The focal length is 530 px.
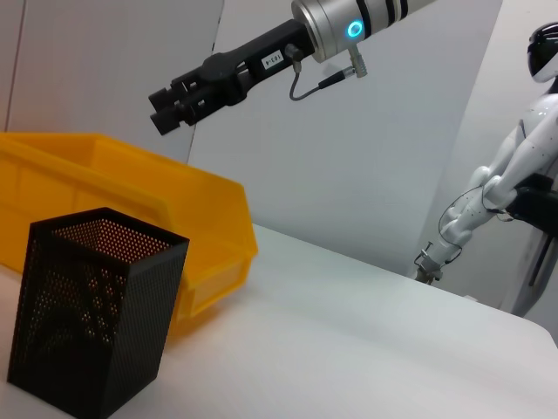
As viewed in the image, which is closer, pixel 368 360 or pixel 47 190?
pixel 47 190

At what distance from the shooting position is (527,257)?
6.364 ft

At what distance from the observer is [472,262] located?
8.057ft

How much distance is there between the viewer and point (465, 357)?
57.3cm

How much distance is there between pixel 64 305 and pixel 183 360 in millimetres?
132

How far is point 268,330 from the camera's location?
1.669ft

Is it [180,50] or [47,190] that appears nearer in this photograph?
[47,190]

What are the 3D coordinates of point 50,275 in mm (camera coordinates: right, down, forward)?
(-132, 38, 316)

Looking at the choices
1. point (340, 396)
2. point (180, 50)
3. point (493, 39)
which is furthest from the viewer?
point (493, 39)

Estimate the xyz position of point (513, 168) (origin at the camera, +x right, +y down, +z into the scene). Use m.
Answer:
(0.787, -0.140, 1.755)

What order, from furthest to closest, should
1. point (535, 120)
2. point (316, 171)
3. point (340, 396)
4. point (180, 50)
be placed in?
point (535, 120)
point (316, 171)
point (180, 50)
point (340, 396)

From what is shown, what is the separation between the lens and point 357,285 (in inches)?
27.53

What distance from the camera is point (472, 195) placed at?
1864 mm

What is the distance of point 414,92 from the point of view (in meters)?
0.787

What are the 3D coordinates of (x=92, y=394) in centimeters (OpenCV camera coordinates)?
(-10.8, 11.0, 32.2)

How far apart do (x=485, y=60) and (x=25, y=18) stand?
2.193 metres

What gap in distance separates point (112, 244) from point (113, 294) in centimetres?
8.4

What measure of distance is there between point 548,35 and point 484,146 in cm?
64.9

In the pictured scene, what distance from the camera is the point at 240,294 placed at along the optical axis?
0.573 metres

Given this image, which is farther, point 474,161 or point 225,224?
point 474,161

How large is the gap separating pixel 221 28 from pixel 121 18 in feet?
0.833

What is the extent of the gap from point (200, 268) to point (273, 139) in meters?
0.359

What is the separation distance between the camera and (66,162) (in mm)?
431
